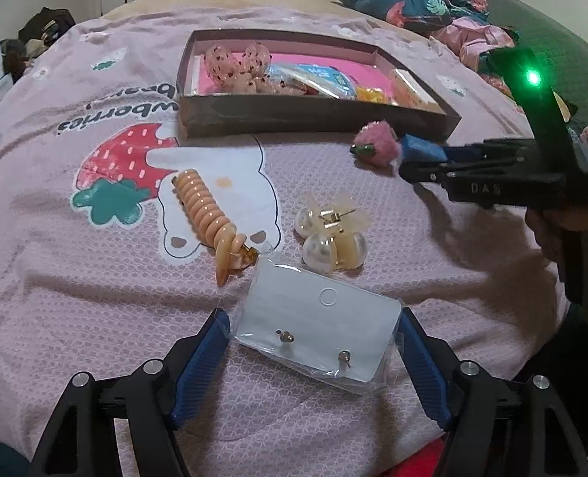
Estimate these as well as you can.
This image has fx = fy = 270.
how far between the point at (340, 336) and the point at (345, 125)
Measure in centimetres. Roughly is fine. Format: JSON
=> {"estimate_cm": 20}
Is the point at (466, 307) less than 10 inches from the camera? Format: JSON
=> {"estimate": true}
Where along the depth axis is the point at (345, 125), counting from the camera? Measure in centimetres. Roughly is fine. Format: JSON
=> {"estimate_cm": 23}
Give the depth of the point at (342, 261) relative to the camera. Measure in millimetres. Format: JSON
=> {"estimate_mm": 148}
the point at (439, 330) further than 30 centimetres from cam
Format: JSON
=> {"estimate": false}
